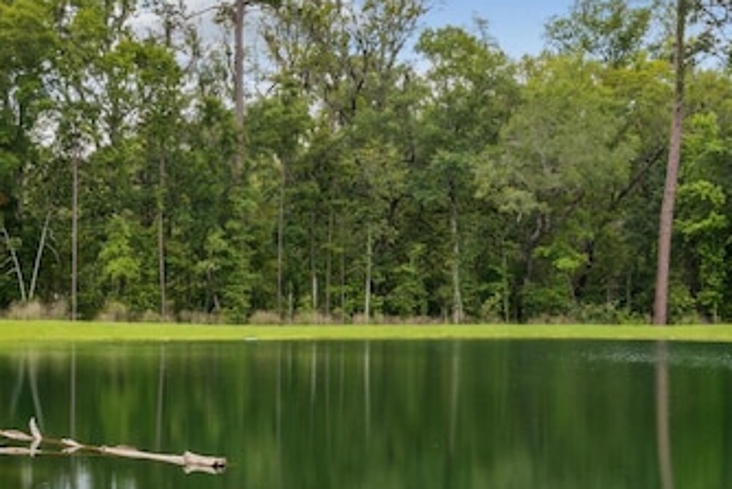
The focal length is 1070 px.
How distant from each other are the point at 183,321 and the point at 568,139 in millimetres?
18124

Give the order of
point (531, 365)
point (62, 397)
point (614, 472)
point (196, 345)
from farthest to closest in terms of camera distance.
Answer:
point (196, 345), point (531, 365), point (62, 397), point (614, 472)

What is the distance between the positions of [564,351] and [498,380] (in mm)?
9025

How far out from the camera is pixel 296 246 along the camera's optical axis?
161 feet

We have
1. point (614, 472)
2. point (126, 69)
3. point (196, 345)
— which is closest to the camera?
point (614, 472)

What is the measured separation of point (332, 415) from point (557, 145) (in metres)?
29.8

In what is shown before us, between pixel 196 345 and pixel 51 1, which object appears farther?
pixel 51 1

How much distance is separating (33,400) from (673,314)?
3643 centimetres

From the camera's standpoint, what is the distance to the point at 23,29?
44.1 meters

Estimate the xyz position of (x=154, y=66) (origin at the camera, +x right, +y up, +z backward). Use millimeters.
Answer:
(-9285, 7772, -47607)

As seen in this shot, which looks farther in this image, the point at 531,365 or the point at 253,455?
the point at 531,365

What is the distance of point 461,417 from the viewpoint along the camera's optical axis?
18.3m

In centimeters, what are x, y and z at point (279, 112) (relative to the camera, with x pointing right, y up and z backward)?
(-381, 577, -4766)

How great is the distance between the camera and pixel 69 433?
16.7m

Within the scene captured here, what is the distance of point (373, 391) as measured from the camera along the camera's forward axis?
72.8 ft

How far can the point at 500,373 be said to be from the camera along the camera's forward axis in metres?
25.8

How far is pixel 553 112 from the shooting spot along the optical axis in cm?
4671

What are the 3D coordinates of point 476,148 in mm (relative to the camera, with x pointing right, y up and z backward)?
(5001, 4336, -48769)

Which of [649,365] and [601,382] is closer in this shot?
[601,382]

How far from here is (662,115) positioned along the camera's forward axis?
50.5 metres

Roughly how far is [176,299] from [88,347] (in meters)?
13.6

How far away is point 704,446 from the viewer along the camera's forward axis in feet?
50.2

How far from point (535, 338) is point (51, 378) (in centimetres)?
2028
